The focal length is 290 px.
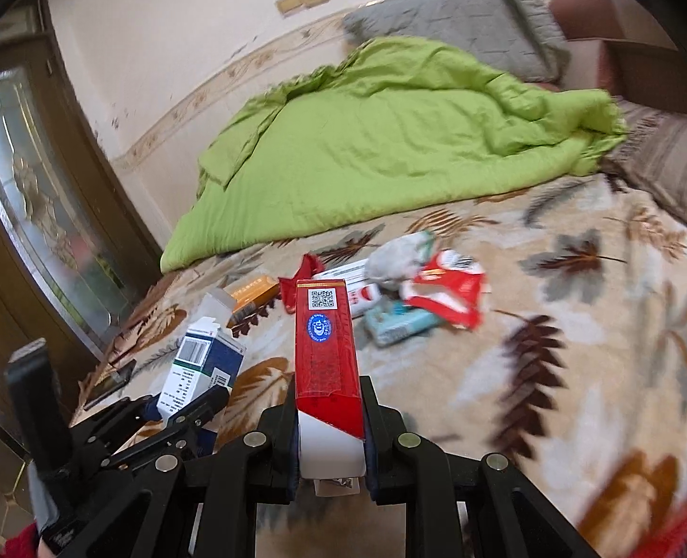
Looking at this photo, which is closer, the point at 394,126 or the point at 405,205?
the point at 405,205

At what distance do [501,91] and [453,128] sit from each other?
162 millimetres

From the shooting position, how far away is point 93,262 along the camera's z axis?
82.8 centimetres

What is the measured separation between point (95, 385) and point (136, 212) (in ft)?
2.938

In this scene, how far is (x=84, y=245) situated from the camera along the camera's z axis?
2.599ft

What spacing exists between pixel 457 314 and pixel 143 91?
137.4 centimetres

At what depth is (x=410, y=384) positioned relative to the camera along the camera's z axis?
0.230m

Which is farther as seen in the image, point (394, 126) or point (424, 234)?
point (394, 126)

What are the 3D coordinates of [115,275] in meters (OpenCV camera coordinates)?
(-0.922, -0.040, 0.918)

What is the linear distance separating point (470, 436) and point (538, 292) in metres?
0.173

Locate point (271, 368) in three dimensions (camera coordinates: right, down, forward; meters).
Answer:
(-0.082, 0.101, 0.314)

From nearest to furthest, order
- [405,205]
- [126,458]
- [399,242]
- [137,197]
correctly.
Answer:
1. [126,458]
2. [399,242]
3. [405,205]
4. [137,197]

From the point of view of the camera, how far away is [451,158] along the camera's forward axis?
55.2cm

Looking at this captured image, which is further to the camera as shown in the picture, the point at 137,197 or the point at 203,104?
the point at 137,197

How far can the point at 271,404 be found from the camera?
0.870 feet

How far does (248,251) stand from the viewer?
647mm

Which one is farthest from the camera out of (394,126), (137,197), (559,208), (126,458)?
(137,197)

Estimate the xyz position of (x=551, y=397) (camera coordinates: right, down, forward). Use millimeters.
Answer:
(156, 82, 162)

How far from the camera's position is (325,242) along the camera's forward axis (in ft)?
1.857

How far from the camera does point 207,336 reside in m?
0.197

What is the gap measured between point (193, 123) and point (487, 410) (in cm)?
122.7

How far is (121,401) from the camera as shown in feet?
0.565

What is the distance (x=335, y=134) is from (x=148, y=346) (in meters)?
0.623
